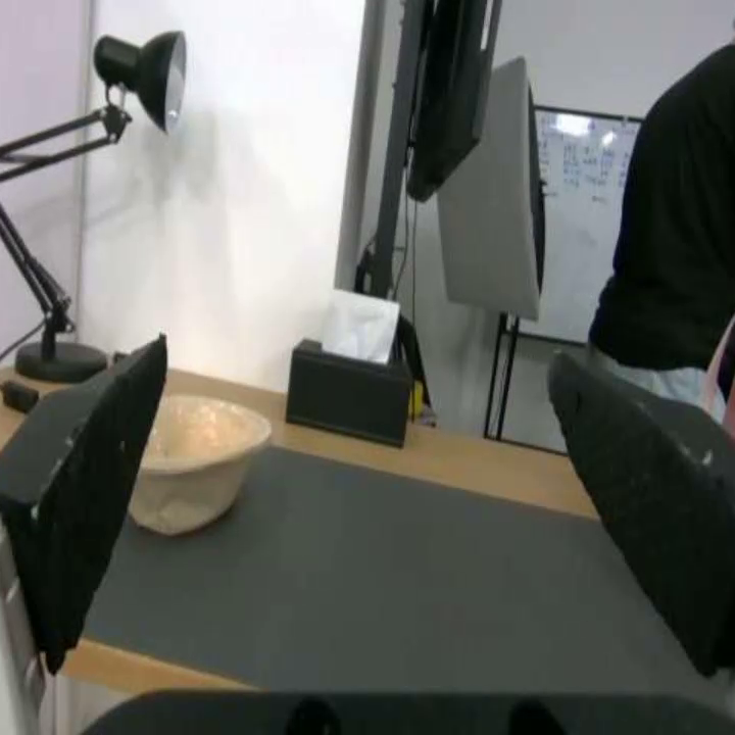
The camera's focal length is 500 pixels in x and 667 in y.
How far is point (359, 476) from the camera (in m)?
0.683
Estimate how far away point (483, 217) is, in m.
1.949
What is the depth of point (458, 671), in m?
0.385
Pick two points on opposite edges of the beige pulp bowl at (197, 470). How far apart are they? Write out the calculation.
True span ≈ 15.9 cm
Edges: (177, 534), (221, 401)
Span in the image = √((221 - 177)² + (534 - 401)²) = 140 px
